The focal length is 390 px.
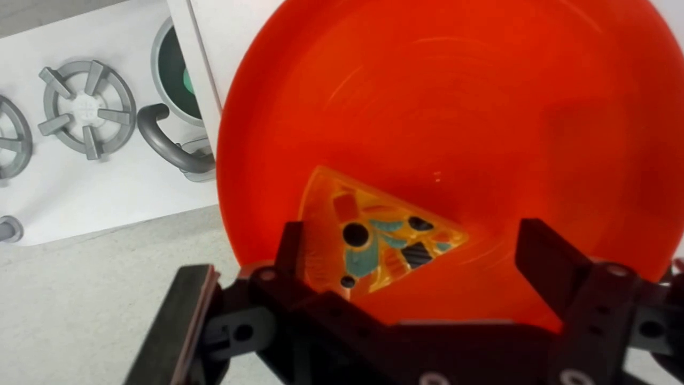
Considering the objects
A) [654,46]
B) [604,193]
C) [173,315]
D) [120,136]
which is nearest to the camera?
[173,315]

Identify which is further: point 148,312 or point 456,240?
point 148,312

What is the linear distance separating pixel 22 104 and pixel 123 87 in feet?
0.519

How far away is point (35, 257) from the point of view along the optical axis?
3.724 feet

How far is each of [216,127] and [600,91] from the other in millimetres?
160

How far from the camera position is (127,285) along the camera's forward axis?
44.60 inches

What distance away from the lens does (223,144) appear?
0.160m

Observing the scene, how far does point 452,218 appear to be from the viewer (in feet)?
0.572

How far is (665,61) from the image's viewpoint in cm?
13.4

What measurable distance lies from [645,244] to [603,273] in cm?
5.2

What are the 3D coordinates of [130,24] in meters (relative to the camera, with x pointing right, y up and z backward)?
(-0.290, 0.231, -0.539)

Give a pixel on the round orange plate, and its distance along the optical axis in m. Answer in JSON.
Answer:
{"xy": [449, 117], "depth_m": 0.165}

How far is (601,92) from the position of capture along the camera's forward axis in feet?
0.497

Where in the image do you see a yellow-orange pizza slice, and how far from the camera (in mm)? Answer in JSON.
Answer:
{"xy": [377, 243], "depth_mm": 167}

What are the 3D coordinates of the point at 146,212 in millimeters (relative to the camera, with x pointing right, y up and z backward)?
(-295, -30, -594)

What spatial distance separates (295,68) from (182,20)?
54mm

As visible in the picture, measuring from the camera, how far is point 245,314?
0.110m

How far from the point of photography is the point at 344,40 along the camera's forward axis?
0.161 metres

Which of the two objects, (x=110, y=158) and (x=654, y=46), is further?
(x=110, y=158)
